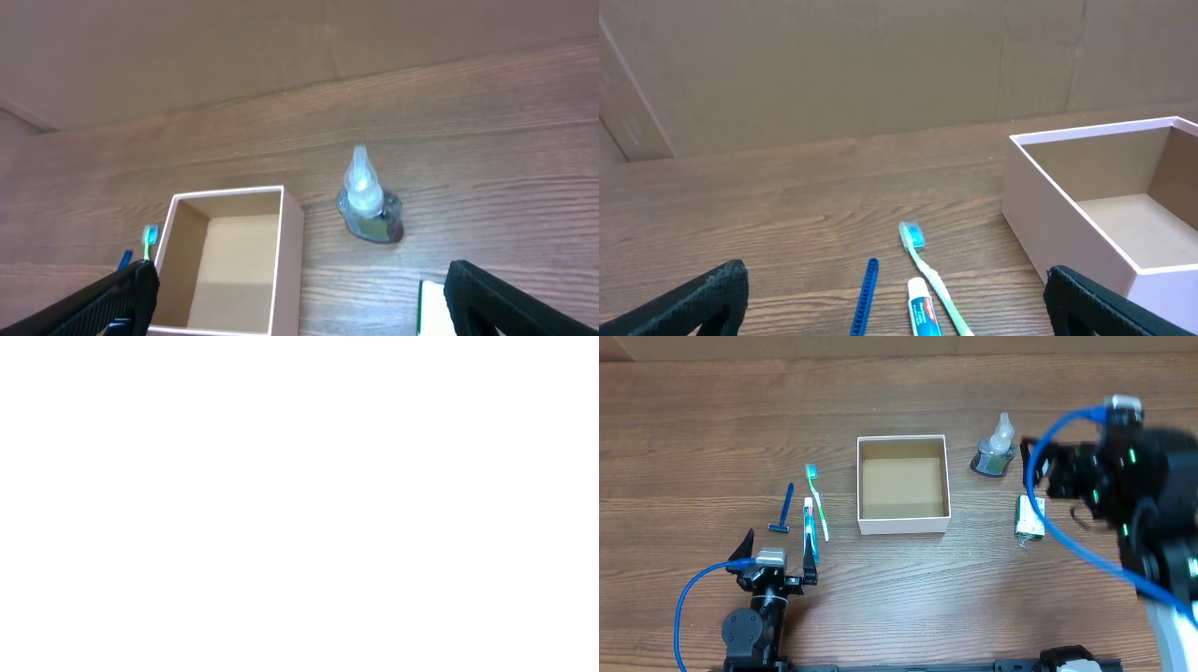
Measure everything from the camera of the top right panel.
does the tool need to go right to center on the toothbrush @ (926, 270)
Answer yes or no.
Yes.
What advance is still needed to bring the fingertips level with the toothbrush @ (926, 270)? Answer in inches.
5.8
